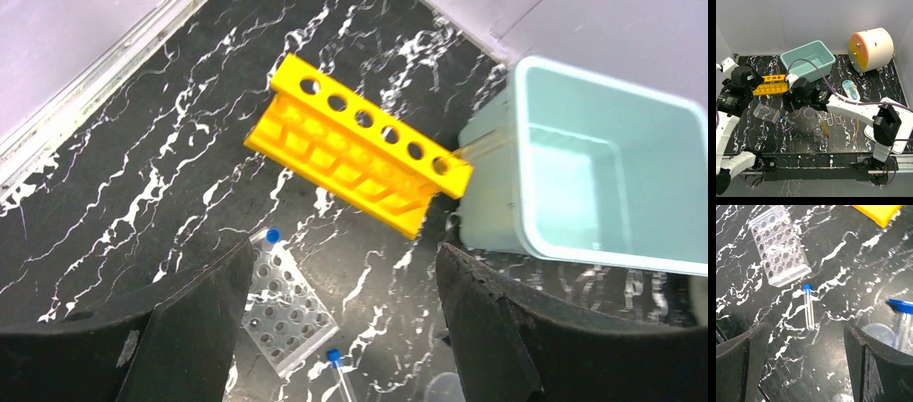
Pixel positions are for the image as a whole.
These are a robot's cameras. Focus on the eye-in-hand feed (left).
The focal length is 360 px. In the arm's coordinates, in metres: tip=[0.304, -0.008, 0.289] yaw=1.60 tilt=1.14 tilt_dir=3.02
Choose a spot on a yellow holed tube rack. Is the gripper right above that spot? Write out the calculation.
Yellow holed tube rack: at (359, 155)
Going straight down, the gripper lands at: (272, 276)
Gap right in the picture ≈ 0.092 m
Gap up in the picture ≈ 0.139 m
Picture right, in the arm's axes = (cos(yaw), sin(yaw)) = (cos(1.60), sin(1.60)) = (-0.029, 1.000)
Picture up, in the arm's axes = (-sin(yaw), cos(yaw)) = (-1.000, -0.029)
Move = gap right × picture right + gap up × picture up = 0.092 × (-0.029, 1.000) + 0.139 × (-1.000, -0.029) = (-0.142, 0.088) m
New position = tip + move = (0.304, -0.008) + (-0.142, 0.088) = (0.162, 0.080) m
Length of the move = √((-0.142)² + 0.088²) = 0.167 m
Lined up (within 0.02 m)? 0.167 ≥ 0.02, so no
